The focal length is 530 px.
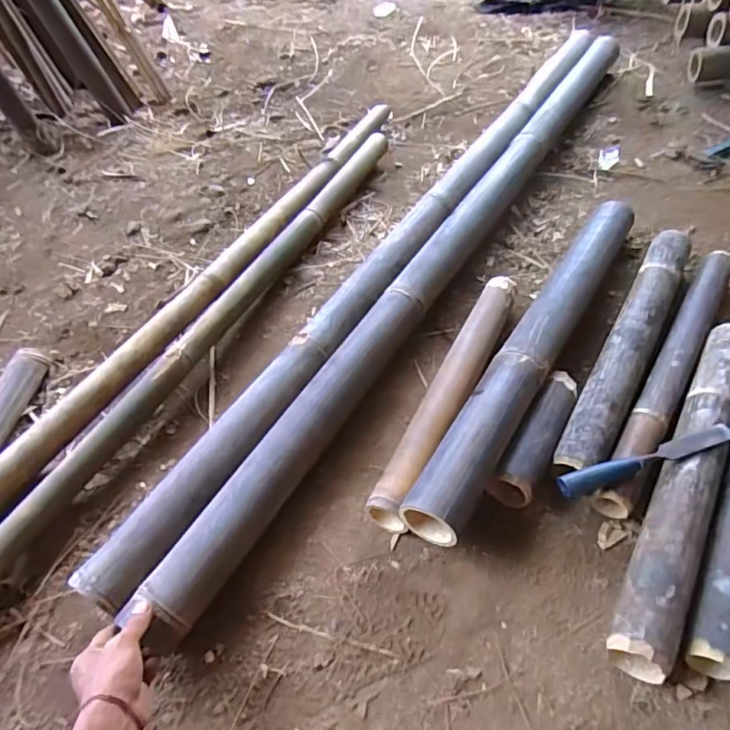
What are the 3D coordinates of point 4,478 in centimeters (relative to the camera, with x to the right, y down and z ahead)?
(-46.2, 14.7, 67.9)

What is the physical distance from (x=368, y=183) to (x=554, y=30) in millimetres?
937

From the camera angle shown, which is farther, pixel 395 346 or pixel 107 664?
pixel 395 346

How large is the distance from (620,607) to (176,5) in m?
2.375

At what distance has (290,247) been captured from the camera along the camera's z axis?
0.996m

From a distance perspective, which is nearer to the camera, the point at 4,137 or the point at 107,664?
the point at 107,664

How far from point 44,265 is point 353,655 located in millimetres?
945

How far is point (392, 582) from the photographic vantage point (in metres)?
0.615

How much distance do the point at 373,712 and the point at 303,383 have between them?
0.412 meters

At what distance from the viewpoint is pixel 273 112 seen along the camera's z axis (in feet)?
4.647

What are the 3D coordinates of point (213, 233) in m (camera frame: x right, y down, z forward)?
(-0.313, -0.272, 1.105)

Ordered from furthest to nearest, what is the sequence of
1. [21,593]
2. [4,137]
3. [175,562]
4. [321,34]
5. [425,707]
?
[321,34], [4,137], [21,593], [175,562], [425,707]

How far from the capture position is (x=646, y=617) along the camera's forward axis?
20.19 inches

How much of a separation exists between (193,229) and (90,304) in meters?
0.259

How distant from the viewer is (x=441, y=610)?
594mm

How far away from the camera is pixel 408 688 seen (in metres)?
0.544

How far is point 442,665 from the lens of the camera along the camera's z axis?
1.820ft

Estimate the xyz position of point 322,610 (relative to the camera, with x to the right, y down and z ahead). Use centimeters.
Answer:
(-4.9, 28.4, 60.0)

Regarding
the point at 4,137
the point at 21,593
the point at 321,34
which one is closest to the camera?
the point at 21,593

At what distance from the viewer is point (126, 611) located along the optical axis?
55.5 cm

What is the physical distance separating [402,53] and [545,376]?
4.219 feet

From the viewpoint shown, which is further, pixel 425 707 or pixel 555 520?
pixel 555 520

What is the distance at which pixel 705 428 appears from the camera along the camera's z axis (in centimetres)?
65.8
